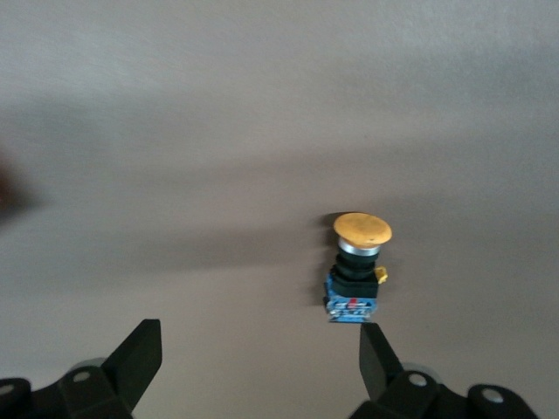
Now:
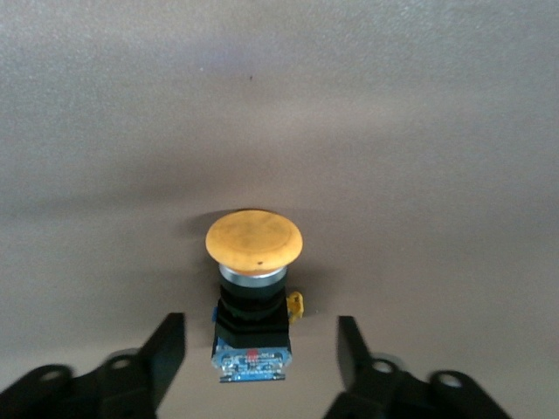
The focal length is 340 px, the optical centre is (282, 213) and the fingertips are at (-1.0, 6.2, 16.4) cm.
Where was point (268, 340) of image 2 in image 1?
[364, 293]
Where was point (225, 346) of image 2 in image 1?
[336, 295]
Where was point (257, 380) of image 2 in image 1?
[352, 322]
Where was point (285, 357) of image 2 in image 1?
[373, 306]
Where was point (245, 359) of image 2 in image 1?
[348, 305]
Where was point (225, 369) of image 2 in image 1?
[334, 312]
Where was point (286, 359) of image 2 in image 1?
[373, 307]
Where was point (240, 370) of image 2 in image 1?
[343, 313]
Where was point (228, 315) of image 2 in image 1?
[340, 275]
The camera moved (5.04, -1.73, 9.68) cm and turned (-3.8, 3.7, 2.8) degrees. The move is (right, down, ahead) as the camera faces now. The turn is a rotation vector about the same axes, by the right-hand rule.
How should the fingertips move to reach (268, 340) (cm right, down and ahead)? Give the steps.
Same point in image 1: (364, 293)
Lens distortion: small
Without the rotation = (364, 293) rotated by (3.8, -3.7, -2.8) degrees = (343, 265)
Shift in x = 343 - 268 = 75 px
Pixels from centre = 343 - 282 = 61 px
Depth = (focal length * move right - pixels from centre * move ahead) / shift = (340 * 5.04 - 61 * 9.68) / 75 = (1713.6 - 590.48) / 75 = 1123.12 / 75 = 15.0 cm
Right of the camera = (x - centre x) * depth / focal length = (268 - 282) * 15.0 / 340 = -0.6 cm
Down from the camera = (y - centre y) * depth / focal length = (340 - 213) * 15.0 / 340 = 5.6 cm
From the fingertips = (right, down, depth) - fingertips = (-0.6, 5.6, 15.0) - (-1.0, 6.2, 16.4) = (0.4, -0.6, -1.4) cm
Between the fingers? yes
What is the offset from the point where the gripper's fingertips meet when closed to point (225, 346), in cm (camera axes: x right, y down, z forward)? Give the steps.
Same point in image 1: (336, 295)
Lens distortion: small
Without the rotation = (336, 295) rotated by (3.8, -3.7, -2.8) degrees = (316, 269)
Shift in x = 316 - 225 = 91 px
Pixels from centre = 316 - 282 = 34 px
Depth = (focal length * move right - pixels from centre * move ahead) / shift = (340 * 5.04 - 34 * 9.68) / 91 = (1713.6 - 329.12) / 91 = 1384.48 / 91 = 15.2 cm
Right of the camera = (x - centre x) * depth / focal length = (225 - 282) * 15.2 / 340 = -2.5 cm
Down from the camera = (y - centre y) * depth / focal length = (346 - 213) * 15.2 / 340 = 5.9 cm
From the fingertips = (right, down, depth) - fingertips = (-2.5, 5.9, 15.2) - (-1.0, 6.2, 16.4) = (-1.5, -0.3, -1.2) cm
Between the fingers? yes
